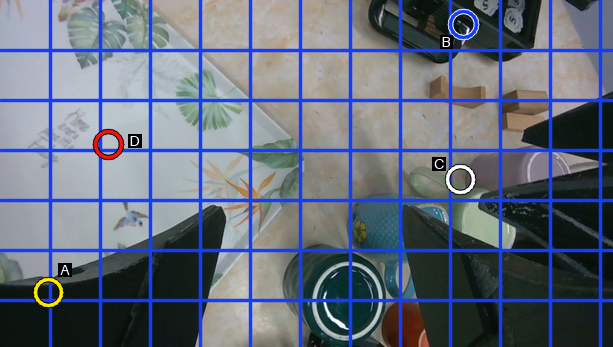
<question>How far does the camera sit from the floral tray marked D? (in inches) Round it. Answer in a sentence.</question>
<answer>The distance between the lens and the floral tray marked D is 13 inches.</answer>
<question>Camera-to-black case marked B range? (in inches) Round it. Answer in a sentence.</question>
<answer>By my estimate, the black case marked B is 16 inches from the camera.</answer>
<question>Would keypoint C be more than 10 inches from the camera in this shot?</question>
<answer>Yes</answer>
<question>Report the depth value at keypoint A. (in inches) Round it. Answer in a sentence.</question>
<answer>From the viewpoint of this photo, keypoint A is 2 inches away.</answer>
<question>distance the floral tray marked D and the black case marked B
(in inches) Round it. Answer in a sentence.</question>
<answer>The floral tray marked D and the black case marked B are 18 inches apart.</answer>
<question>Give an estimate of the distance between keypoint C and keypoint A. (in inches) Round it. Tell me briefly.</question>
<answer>Straight-line distance, keypoint C to keypoint A: 18 inches.</answer>
